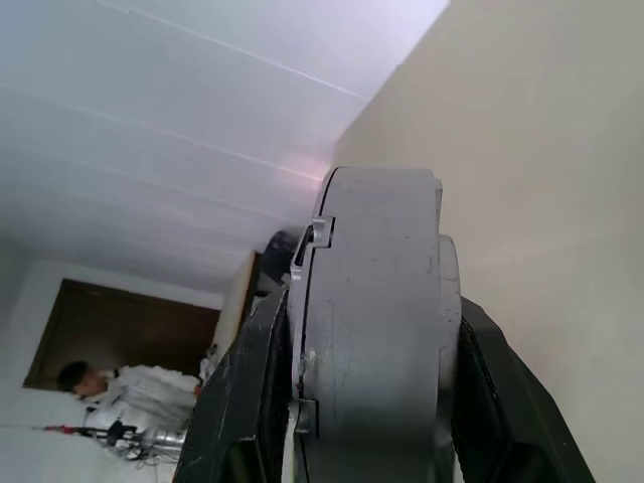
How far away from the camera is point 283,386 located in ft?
0.245

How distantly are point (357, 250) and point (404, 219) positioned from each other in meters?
0.013

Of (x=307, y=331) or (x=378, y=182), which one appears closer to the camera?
(x=307, y=331)

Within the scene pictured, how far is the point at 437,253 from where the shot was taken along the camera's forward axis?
0.078 m

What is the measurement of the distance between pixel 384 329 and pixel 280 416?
2.5cm

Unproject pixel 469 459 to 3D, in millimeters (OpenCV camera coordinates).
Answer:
(27, 39, 70)

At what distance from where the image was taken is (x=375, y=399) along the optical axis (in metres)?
0.068

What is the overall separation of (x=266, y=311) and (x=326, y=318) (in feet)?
0.057

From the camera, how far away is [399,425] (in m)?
0.068

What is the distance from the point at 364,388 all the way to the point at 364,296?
0.053 ft

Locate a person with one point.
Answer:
(75,382)

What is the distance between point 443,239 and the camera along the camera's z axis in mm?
84

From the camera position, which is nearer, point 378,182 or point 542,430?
point 542,430

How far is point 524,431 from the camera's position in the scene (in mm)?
59

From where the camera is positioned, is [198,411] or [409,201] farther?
[409,201]

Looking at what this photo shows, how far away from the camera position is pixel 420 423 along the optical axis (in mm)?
68

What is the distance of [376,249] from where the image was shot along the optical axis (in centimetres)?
7.9

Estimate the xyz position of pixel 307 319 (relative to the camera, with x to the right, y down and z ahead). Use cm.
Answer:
(-0.2, 1.4, 7.3)

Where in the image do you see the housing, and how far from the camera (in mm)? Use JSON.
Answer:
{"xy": [372, 322], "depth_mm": 71}
